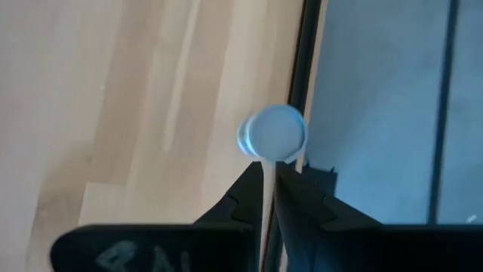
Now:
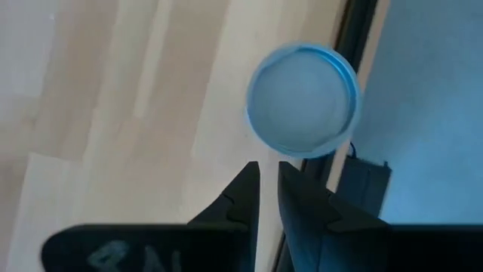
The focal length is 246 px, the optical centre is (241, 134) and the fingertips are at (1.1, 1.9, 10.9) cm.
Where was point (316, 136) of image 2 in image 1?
[286, 151]
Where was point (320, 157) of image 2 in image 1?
[286, 165]
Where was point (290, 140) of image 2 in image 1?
[273, 156]
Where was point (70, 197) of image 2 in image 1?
[118, 213]
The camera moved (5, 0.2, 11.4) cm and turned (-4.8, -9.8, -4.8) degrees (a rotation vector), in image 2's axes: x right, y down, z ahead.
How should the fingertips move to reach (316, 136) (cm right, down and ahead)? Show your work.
Match in image 1: (286, 151)
Lens distortion: small, but the point shifts too little to triangulate reliably
Depth by eye ~ 13.8 cm
Right of the camera = (x - centre x) * depth / focal length = (316 - 241) * 13.8 / 246 = 4.2 cm
Down from the camera = (y - centre y) * depth / focal length = (136 - 134) * 13.8 / 246 = 0.1 cm
From the fingertips = (right, down, depth) - fingertips = (4.2, 0.1, 13.8) - (1.1, 1.9, 10.9) = (3.1, -1.8, 2.9) cm
If I closed now, would that point be between the fingertips? no
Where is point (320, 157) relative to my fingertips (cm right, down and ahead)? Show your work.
Match in image 1: (286, 165)
Lens distortion: small
With the camera's turn undone = (286, 165) rotated by (4.8, 9.8, 4.8) degrees = (329, 151)
Disparity in x = 329 - 320 = 9 px, too small to triangulate
Depth by eye ~ 20.9 cm
Right of the camera = (x - centre x) * depth / focal length = (320 - 241) * 20.9 / 246 = 6.7 cm
Down from the camera = (y - centre y) * depth / focal length = (157 - 134) * 20.9 / 246 = 2.0 cm
From the fingertips = (right, down, depth) - fingertips = (6.7, 2.0, 20.9) - (1.1, 1.9, 10.9) = (5.6, 0.1, 10.0) cm
If I closed now, would that point be between the fingertips? no
